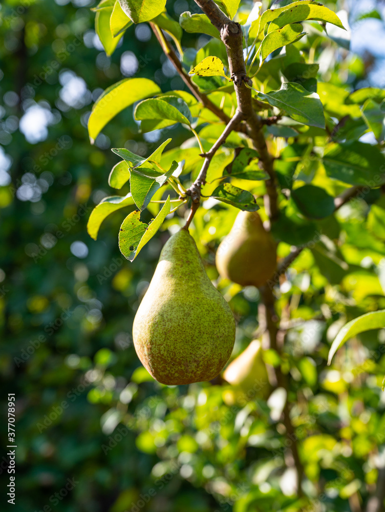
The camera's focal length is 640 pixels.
The tree branch at (x=205, y=166) or the thin twig at (x=186, y=77): which one is nearer the camera?
Answer:
The tree branch.
I'm wondering how far the thin twig at (x=186, y=77) is from the tree branch at (x=205, y=166). Answer in inches.
Answer:
Roughly 5.0 inches.
What depth would a depth sensor at the camera report for the point at (x=308, y=163), in inches?
Answer:
Roughly 23.8 inches.
